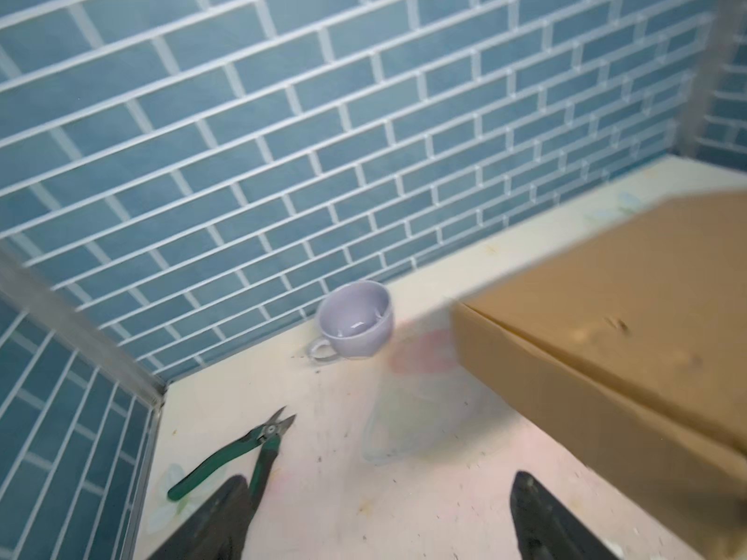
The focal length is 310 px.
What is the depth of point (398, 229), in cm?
60.8
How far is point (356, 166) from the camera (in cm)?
51.7
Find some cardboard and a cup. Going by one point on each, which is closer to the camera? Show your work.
Cardboard: at (658, 344), depth ≈ 15.3 cm
Cup: at (356, 317), depth ≈ 52.4 cm
Comparison: 15.3 < 52.4
Closer: cardboard
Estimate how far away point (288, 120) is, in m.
0.45
